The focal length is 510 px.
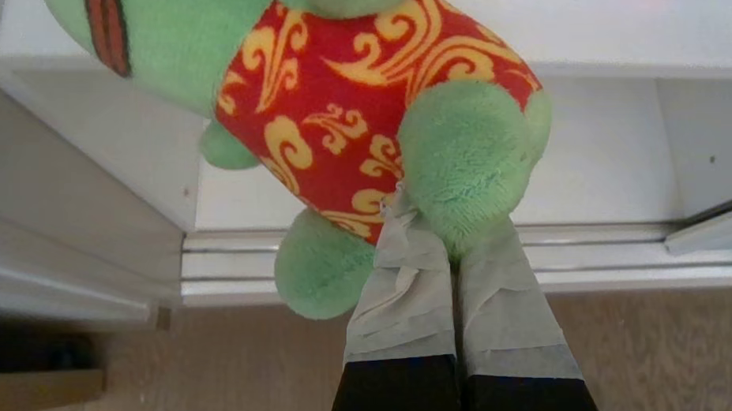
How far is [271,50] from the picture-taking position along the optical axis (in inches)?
4.54

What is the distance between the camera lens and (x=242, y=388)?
0.788 m

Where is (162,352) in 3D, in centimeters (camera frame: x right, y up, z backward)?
(-30.5, -21.9, -79.3)

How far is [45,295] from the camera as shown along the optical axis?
53.1 centimetres

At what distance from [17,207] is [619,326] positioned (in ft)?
2.757

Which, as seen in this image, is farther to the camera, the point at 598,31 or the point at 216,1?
the point at 598,31

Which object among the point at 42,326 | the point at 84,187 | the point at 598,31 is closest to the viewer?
the point at 598,31

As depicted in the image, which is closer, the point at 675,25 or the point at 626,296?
the point at 675,25

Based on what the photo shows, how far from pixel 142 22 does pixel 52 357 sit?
776 mm

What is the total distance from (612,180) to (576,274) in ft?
0.567

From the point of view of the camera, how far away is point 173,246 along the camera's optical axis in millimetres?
739

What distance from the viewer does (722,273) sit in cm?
81.6

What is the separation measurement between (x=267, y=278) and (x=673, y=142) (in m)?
0.695

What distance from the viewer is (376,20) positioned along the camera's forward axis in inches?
4.34

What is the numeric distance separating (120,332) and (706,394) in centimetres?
93.2

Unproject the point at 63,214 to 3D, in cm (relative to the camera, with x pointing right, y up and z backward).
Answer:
(-25.6, -0.7, -45.4)

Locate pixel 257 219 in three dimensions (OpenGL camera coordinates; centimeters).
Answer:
(-16.5, -2.1, -79.3)

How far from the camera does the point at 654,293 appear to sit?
0.870 m

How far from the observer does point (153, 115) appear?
0.606 metres

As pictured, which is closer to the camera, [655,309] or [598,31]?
[598,31]

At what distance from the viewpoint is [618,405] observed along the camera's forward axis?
0.816 metres

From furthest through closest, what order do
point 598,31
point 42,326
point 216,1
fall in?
1. point 42,326
2. point 598,31
3. point 216,1

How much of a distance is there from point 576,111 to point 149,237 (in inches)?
27.04
